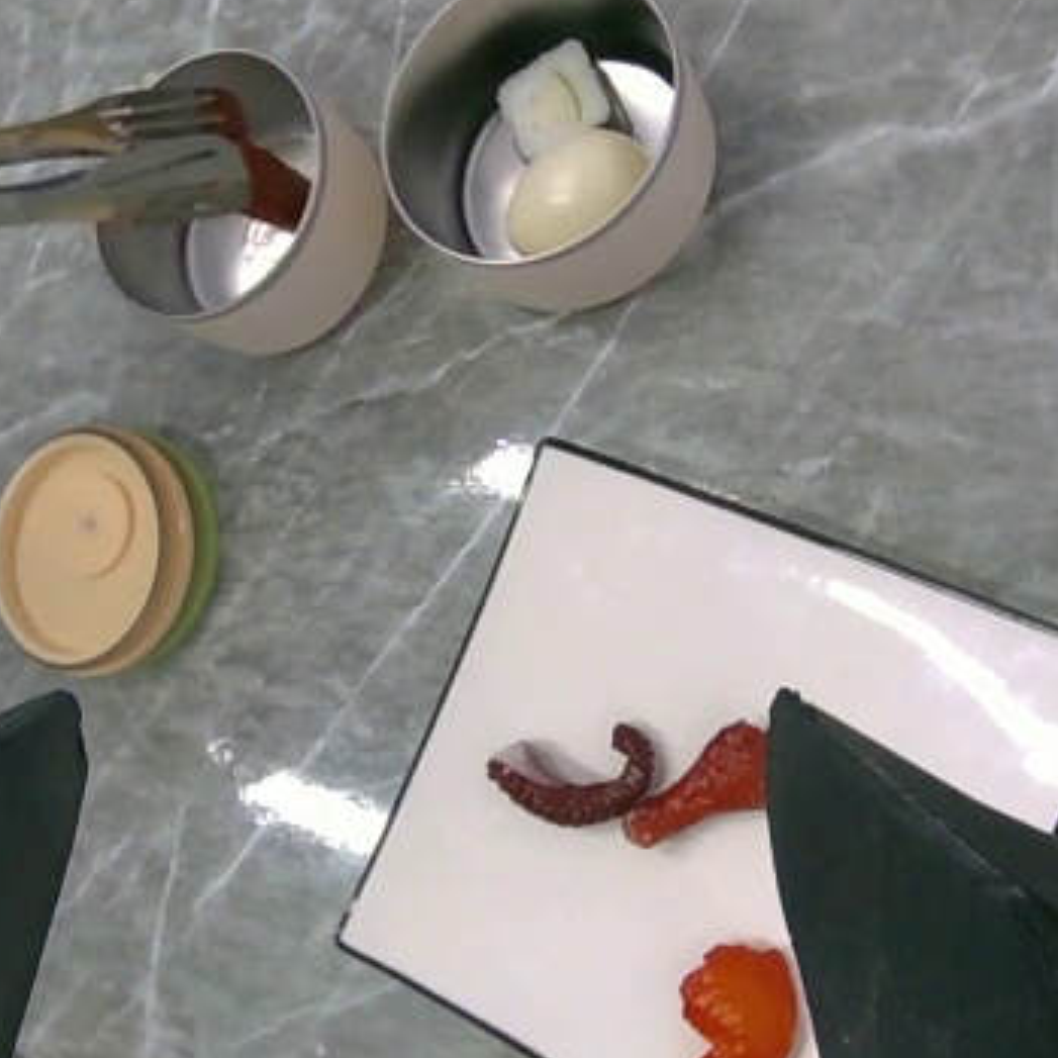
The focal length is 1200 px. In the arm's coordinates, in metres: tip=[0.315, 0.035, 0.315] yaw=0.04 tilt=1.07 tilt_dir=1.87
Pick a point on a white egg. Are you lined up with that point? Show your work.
White egg: pixel (589, 174)
Where the gripper would land if lowered vertically: (824, 734)
Error right in the picture ≈ -0.067 m
Error up in the picture ≈ 0.203 m
Picture right, in the arm's axes = (cos(yaw), sin(yaw)) = (cos(0.04), sin(0.04)) = (0.999, 0.040)
Picture up, in the arm's axes = (-sin(yaw), cos(yaw)) = (-0.040, 0.999)
Move = error right × picture right + error up × picture up = -0.067 × (0.999, 0.040) + 0.203 × (-0.040, 0.999) = (-0.075, 0.200) m
New position = tip + move = (0.315, 0.035) + (-0.075, 0.200) = (0.240, 0.235) m
Length of the move = √((-0.075)² + 0.200²) = 0.214 m
Lined up (within 0.02 m)? 0.214 ≥ 0.02, so no
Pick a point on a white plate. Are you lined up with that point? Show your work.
White plate: pixel (656, 604)
Where the gripper would land if lowered vertically: (824, 734)
Error right in the picture ≈ -0.055 m
Error up in the picture ≈ 0.047 m
Picture right, in the arm's axes = (cos(yaw), sin(yaw)) = (cos(0.04), sin(0.04)) = (0.999, 0.040)
Picture up, in the arm's axes = (-sin(yaw), cos(yaw)) = (-0.040, 0.999)
Move = error right × picture right + error up × picture up = -0.055 × (0.999, 0.040) + 0.047 × (-0.040, 0.999) = (-0.057, 0.045) m
New position = tip + move = (0.315, 0.035) + (-0.057, 0.045) = (0.258, 0.080) m
Length of the move = √((-0.057)² + 0.045²) = 0.073 m
Lined up (within 0.02 m)? 0.073 ≥ 0.02, so no
